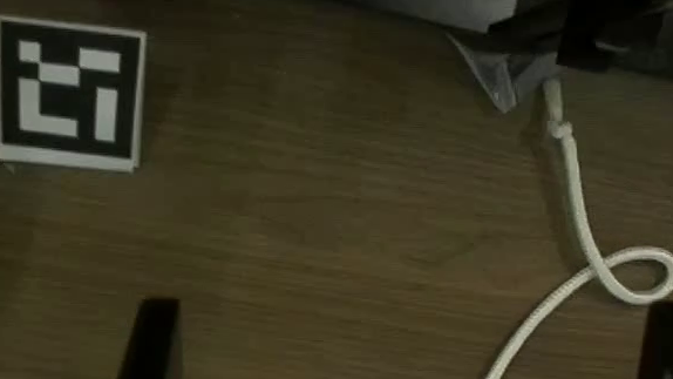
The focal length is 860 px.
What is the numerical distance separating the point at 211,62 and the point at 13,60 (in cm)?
9.2

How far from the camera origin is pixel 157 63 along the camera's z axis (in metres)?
0.407

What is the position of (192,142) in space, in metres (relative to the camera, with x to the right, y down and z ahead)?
(-0.070, -0.023, 0.412)

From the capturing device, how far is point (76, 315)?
409 millimetres

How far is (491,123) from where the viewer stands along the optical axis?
432 mm

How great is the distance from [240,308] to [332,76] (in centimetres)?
12.2

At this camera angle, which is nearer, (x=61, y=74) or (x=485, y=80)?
(x=61, y=74)

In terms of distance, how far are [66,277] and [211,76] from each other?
0.395 feet

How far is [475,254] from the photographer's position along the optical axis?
43.6cm

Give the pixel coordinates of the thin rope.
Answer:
[494, 366]

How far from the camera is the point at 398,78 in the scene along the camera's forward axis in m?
0.424

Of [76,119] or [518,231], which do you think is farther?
[518,231]

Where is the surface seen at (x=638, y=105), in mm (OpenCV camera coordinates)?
(147, -41, 441)

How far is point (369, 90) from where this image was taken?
1.386ft

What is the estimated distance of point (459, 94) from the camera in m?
0.429

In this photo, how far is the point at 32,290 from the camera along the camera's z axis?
40.5 centimetres

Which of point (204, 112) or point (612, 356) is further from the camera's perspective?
point (612, 356)

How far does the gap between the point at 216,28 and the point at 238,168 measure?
0.068 m
